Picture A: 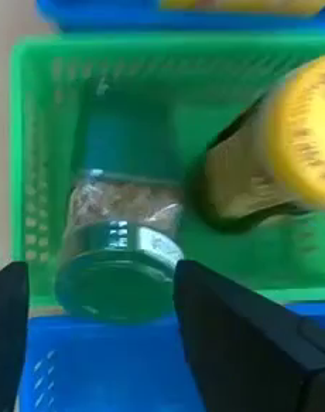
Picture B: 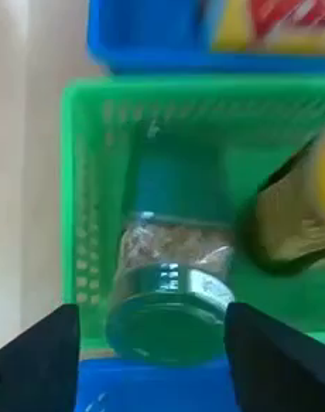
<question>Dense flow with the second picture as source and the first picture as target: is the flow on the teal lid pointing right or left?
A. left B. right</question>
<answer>A</answer>
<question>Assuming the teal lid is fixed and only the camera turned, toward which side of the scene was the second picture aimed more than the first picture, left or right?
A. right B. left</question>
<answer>B</answer>
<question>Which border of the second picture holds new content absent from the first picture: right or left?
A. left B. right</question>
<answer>A</answer>
